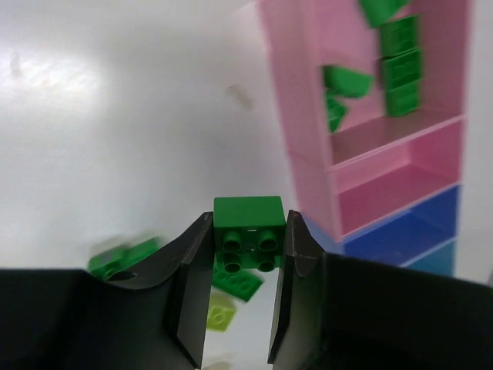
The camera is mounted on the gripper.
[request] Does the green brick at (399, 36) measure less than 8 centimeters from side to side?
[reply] Yep.
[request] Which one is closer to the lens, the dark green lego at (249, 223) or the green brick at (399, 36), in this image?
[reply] The dark green lego.
